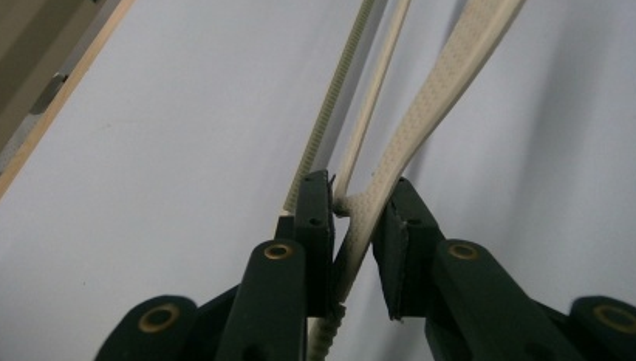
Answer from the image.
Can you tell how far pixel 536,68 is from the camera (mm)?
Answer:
143 millimetres
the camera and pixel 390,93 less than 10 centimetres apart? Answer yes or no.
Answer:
No
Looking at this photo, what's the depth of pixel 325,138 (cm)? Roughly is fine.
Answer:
18 centimetres
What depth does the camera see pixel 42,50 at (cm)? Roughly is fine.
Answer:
115 centimetres
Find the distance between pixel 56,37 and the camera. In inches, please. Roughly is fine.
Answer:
46 inches
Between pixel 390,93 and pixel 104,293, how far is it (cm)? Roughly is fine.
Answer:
21 centimetres
